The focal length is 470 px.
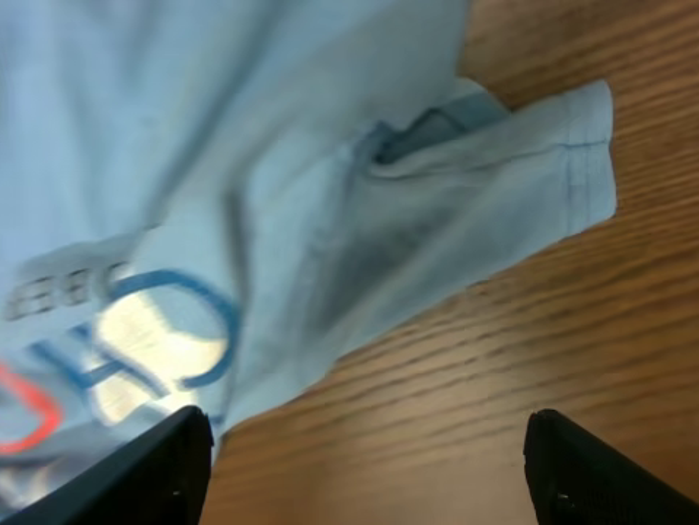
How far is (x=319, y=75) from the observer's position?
0.535ft

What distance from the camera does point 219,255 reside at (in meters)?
0.190

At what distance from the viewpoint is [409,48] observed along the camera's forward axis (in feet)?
0.512

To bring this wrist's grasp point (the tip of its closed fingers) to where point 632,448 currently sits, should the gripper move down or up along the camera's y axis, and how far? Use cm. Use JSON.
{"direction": "down", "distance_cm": 4.5}

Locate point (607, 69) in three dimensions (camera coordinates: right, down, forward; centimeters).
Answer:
(8.4, -6.3, 15.0)

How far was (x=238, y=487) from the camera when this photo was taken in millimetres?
236

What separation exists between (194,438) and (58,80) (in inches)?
6.06

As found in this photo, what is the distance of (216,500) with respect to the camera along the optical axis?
24.1cm

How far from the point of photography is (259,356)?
0.675 ft

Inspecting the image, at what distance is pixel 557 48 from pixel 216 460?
0.744 ft

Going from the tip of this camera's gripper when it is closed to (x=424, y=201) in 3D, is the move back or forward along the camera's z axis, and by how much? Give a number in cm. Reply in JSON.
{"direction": "forward", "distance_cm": 7.8}

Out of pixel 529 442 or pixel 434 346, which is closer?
pixel 529 442

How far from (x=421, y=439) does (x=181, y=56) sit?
0.598ft

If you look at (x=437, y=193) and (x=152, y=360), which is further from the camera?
(x=152, y=360)

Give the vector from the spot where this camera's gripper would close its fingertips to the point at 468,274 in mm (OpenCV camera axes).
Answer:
(42, -30, 86)

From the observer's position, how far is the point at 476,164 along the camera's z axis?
166 millimetres

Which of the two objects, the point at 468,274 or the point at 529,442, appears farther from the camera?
the point at 468,274

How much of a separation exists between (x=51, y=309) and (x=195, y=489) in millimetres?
161

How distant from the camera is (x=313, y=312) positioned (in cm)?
19.5

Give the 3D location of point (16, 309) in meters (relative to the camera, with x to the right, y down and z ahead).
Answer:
(-0.149, 0.021, 0.215)

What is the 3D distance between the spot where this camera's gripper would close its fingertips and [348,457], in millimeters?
136

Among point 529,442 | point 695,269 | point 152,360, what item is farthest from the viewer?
point 152,360

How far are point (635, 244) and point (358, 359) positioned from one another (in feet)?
0.380

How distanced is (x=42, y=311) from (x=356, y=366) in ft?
0.463

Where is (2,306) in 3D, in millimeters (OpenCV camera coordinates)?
(-155, 20, 216)

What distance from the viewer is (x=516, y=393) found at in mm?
195

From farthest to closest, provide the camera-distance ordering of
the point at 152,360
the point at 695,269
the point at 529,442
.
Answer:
the point at 152,360, the point at 695,269, the point at 529,442
